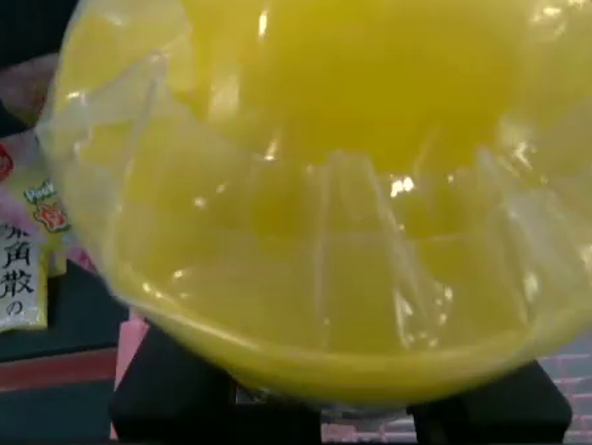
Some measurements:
**Question:** Estimate how far from the lens the point at (36, 287) is.
1. 490 millimetres
2. 348 millimetres
**Answer:** 1

**Question:** Which has the larger distance to the camera, the point at (21, 85) or the point at (67, 374)?
1. the point at (21, 85)
2. the point at (67, 374)
**Answer:** 2

**Question:** Compare the depth of the point at (41, 21) and the point at (4, 388). Which is farther?
1. the point at (41, 21)
2. the point at (4, 388)
**Answer:** 2

**Question:** Distance of the point at (1, 322) from the lens?
1. 479 millimetres
2. 322 millimetres
3. 714 millimetres
4. 216 millimetres
**Answer:** 1

**Question:** Could you work out the distance between the point at (41, 21) and the point at (67, 374)?
1. 257 millimetres
2. 542 millimetres
3. 177 millimetres
4. 373 millimetres
**Answer:** 4

**Question:** Taking depth into account, what's the distance between the point at (1, 322) and the point at (7, 33)?
1. 313 millimetres
2. 102 millimetres
3. 549 millimetres
4. 178 millimetres
**Answer:** 1

**Question:** The point at (7, 33) — depth?
1. 267 millimetres
2. 417 millimetres
**Answer:** 2

